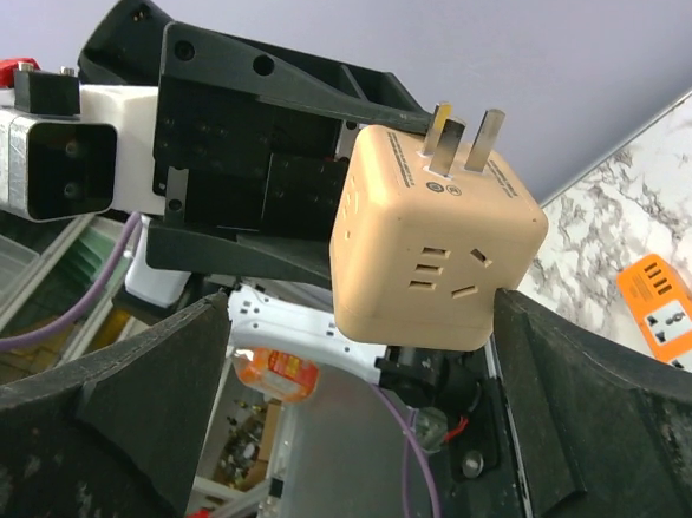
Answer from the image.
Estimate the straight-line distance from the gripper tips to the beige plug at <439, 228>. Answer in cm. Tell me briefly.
The beige plug at <439, 228> lies roughly 3.9 centimeters from the fingertips.
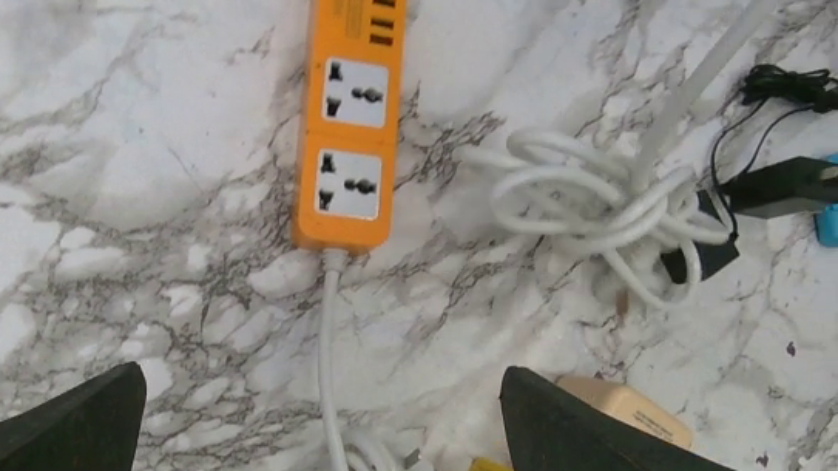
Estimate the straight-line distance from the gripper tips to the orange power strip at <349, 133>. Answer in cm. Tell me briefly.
The orange power strip at <349, 133> lies roughly 19.9 centimeters from the fingertips.
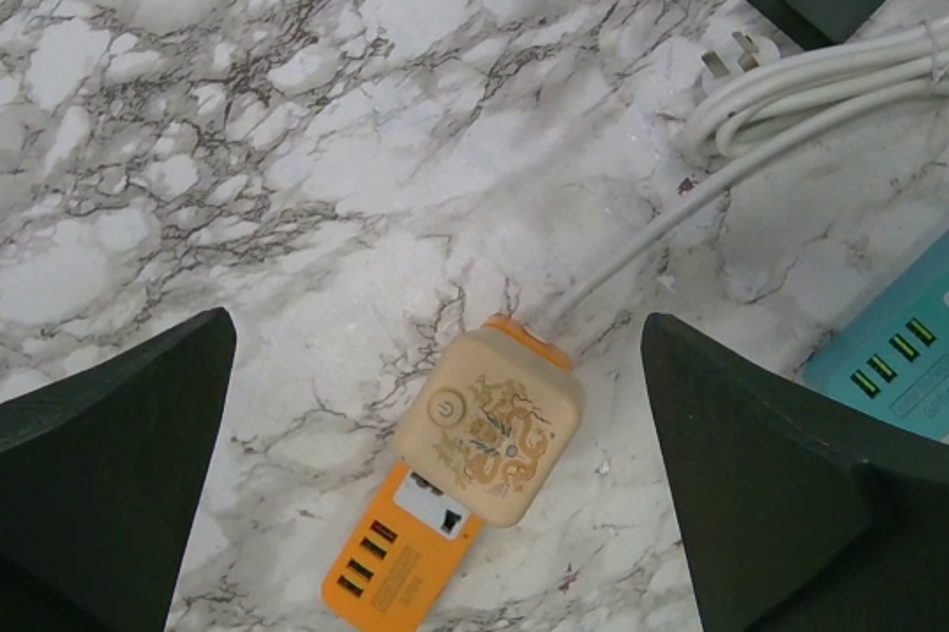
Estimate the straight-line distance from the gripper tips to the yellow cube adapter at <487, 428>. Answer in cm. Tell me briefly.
The yellow cube adapter at <487, 428> lies roughly 11.7 centimeters from the fingertips.
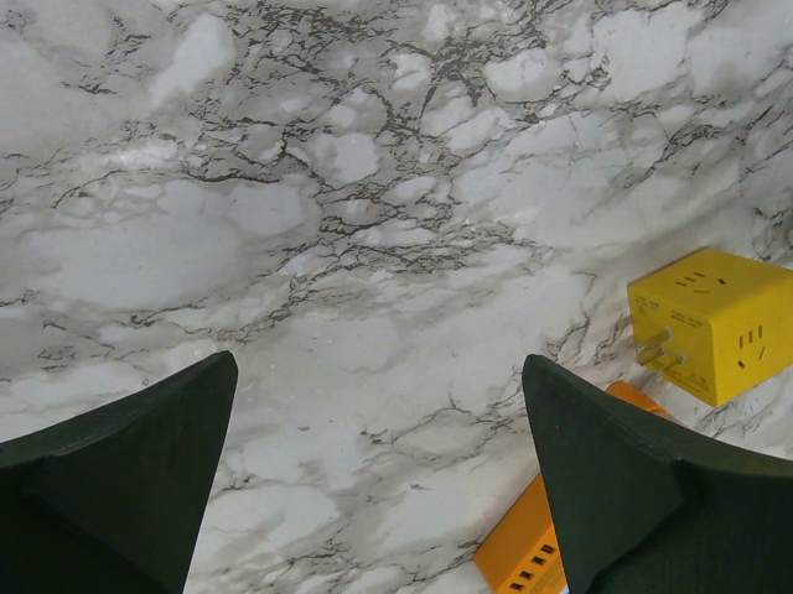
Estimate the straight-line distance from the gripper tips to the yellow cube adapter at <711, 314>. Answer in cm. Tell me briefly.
The yellow cube adapter at <711, 314> lies roughly 18.6 centimeters from the fingertips.
